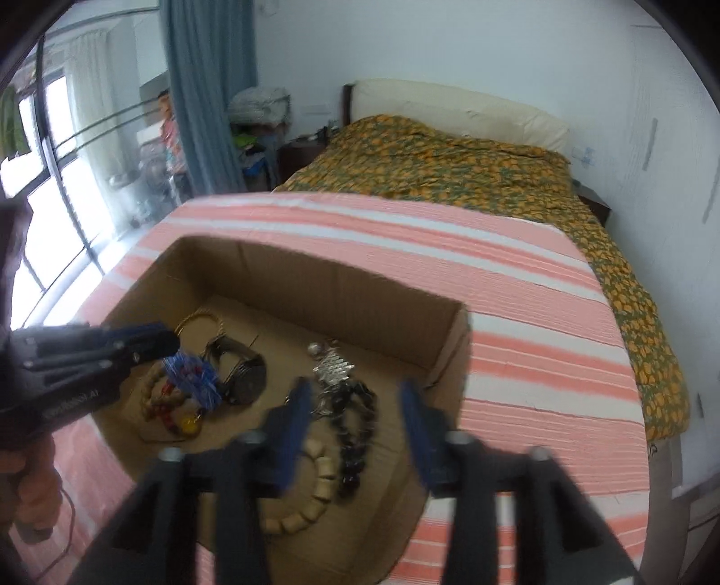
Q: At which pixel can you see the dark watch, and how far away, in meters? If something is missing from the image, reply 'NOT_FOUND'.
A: (241, 367), 0.215 meters
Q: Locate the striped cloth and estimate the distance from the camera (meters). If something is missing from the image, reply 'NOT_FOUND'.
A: (518, 360), 0.246 meters
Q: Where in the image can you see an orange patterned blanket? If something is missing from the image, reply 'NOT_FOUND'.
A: (450, 167)
